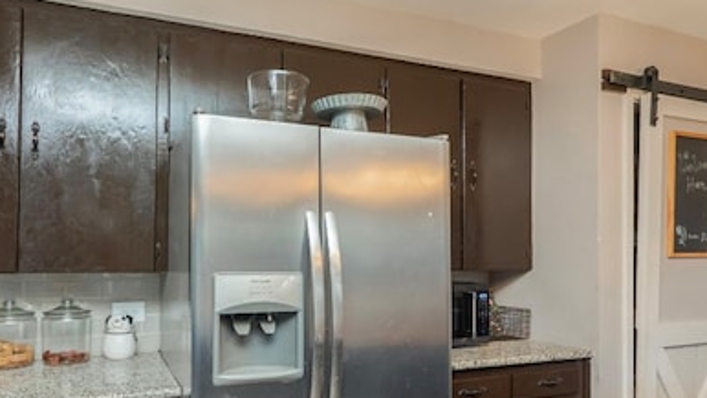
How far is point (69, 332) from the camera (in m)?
2.256
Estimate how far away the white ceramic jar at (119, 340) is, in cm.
226.2
